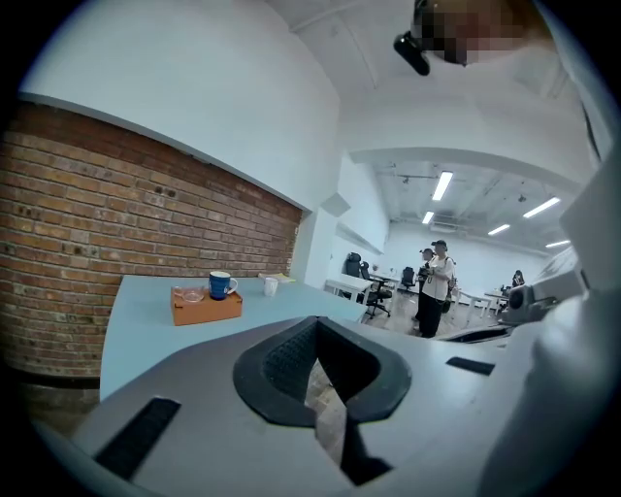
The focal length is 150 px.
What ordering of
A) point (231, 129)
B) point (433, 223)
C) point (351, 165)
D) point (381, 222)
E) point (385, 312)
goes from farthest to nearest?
point (433, 223) > point (381, 222) > point (385, 312) > point (351, 165) > point (231, 129)

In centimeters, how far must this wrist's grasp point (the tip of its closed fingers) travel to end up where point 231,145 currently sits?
91.8

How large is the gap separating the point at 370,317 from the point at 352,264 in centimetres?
104.9

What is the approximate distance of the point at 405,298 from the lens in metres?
4.238

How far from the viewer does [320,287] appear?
1.565m

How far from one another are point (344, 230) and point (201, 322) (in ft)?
6.751

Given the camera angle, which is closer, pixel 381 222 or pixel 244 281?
pixel 244 281

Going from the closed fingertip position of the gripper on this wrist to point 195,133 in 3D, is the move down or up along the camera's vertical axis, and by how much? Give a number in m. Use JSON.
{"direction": "up", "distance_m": 0.589}

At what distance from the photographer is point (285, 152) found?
94.6 cm

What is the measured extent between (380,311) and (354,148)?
10.056 ft

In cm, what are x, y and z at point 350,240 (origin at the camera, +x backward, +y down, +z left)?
(-261.7, -12.4, -68.3)

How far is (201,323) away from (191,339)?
0.279 feet

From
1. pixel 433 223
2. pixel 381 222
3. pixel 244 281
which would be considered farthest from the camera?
pixel 433 223

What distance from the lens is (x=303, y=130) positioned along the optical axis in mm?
1028

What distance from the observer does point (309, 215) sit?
1.372 m

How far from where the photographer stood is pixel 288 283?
44.23 inches

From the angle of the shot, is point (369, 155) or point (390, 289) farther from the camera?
point (390, 289)

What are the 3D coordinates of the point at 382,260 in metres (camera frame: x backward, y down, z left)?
(-5.484, 0.540, -2.756)

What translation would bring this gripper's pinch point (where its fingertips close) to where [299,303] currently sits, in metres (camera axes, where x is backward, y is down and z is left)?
(-0.668, 0.258, 0.085)

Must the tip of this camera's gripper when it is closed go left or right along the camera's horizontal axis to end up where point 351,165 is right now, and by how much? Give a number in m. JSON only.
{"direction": "right", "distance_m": 0.401}

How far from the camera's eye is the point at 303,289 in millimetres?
1049

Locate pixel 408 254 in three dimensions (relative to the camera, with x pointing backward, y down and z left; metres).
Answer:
(-5.040, 0.297, -3.620)

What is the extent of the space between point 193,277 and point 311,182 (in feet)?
3.780

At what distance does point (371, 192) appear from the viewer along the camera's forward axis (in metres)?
2.834

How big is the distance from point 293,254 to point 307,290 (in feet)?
1.491

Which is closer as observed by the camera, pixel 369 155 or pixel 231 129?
pixel 231 129

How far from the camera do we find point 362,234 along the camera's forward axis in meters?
2.658
